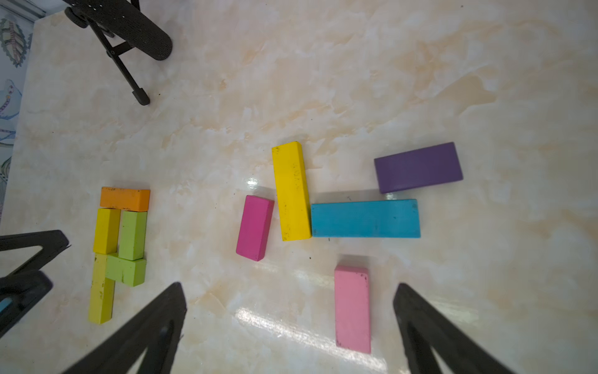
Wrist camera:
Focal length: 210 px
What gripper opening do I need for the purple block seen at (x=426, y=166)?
About 1.1 inches.

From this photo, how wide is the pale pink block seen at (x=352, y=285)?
About 1.1 inches.

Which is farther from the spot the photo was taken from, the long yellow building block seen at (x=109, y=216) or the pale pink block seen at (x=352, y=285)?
The long yellow building block.

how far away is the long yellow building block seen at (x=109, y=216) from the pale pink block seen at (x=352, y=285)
About 13.5 inches.

